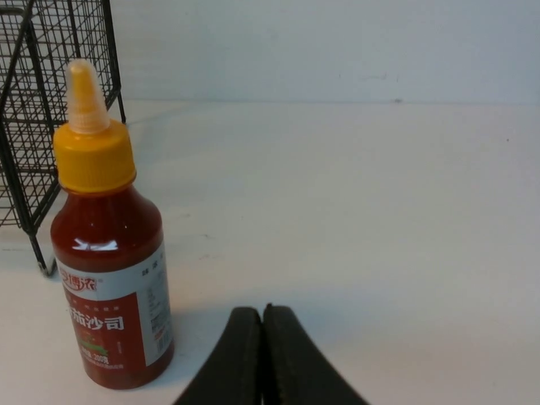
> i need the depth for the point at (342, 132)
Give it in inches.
21.4in
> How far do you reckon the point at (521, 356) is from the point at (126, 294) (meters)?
0.244m
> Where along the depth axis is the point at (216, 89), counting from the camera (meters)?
0.589m
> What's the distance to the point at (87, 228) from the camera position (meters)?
0.225m
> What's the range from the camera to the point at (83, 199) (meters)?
0.225m
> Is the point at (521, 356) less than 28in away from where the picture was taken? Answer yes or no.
Yes
